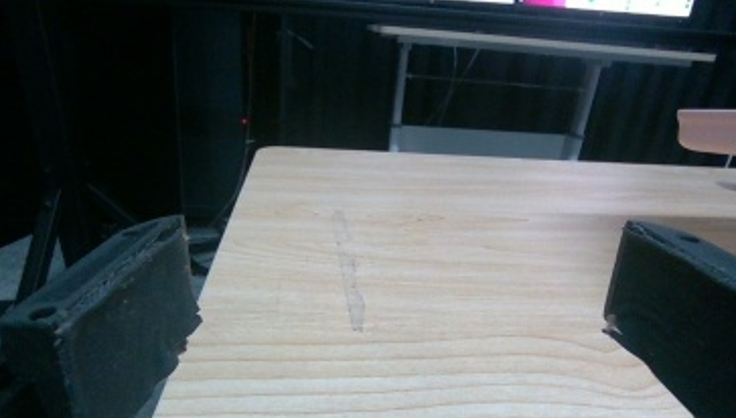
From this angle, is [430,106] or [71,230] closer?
[71,230]

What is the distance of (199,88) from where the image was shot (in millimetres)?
1185

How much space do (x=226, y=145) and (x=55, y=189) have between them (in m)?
0.547

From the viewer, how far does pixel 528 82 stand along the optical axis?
1.496 metres

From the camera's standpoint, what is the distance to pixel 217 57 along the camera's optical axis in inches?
45.92

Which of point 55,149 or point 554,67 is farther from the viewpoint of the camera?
point 554,67

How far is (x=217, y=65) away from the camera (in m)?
1.174

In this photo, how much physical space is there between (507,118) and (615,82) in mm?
414

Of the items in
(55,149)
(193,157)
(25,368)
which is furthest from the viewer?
(193,157)

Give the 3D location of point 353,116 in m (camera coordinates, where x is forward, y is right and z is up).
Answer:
(1.421, -0.047, 0.295)

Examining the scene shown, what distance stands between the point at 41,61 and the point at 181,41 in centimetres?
50.8

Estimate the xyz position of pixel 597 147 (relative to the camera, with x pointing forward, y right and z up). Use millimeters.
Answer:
(1665, 856, 230)

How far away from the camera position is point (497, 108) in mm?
1519

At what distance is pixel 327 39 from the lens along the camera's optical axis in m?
1.318

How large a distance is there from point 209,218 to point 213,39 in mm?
506

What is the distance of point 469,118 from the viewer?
4.974ft

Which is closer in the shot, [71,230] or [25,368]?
[25,368]

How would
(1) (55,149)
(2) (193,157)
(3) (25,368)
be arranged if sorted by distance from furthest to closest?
(2) (193,157), (1) (55,149), (3) (25,368)

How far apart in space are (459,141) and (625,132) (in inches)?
26.85

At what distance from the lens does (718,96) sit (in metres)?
1.639

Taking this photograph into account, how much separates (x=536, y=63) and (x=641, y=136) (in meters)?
0.556

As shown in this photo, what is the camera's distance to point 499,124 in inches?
60.76

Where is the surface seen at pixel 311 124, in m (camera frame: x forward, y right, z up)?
(1.408, -0.182, 0.267)
